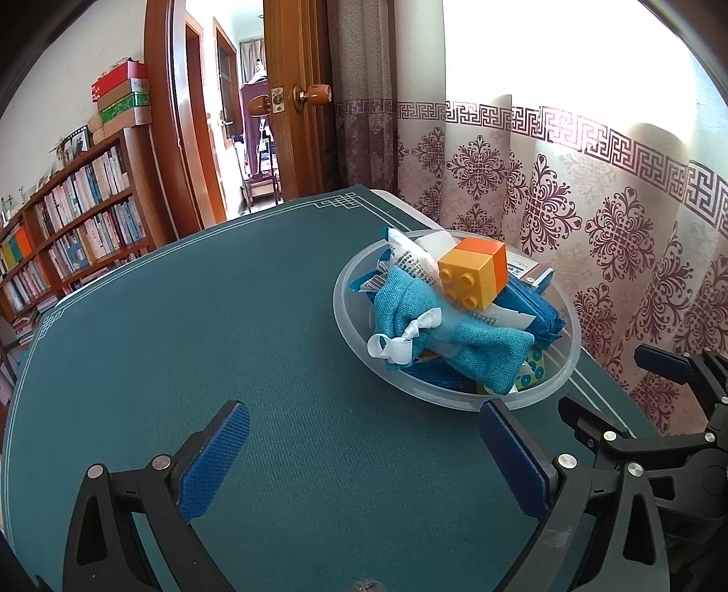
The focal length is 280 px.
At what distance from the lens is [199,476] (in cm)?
6.5

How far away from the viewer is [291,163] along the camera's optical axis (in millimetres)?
499

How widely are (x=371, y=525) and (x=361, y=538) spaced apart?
0.011 meters

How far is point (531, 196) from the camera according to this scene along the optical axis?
308 mm

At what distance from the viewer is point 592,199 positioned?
9.71 inches

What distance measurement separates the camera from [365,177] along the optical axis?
0.802 m

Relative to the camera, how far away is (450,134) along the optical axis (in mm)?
456

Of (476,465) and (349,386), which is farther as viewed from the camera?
(349,386)

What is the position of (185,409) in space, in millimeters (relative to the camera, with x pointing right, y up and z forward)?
(-149, -74, 188)

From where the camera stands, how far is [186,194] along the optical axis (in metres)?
1.021

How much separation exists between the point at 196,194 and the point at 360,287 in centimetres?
132.7

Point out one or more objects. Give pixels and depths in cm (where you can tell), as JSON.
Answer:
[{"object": "teal cloth pouch", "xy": [439, 332], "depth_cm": 16.4}, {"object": "dark green mat", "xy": [205, 319], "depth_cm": 26.5}, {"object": "bookshelf", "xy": [68, 228]}, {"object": "patterned curtain", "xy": [592, 205], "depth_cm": 25.2}, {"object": "yellow-orange toy brick", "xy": [476, 276], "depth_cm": 15.4}, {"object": "clear plastic bowl", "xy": [553, 387]}]

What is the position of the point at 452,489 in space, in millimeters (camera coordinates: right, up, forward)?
(54, -106, 147)

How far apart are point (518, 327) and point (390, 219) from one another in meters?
0.297

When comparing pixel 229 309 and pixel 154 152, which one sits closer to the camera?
pixel 229 309

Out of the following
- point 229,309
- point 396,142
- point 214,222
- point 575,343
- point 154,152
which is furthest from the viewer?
point 214,222

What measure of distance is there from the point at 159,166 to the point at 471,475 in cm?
147.9

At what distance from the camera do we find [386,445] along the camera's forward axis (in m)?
0.172
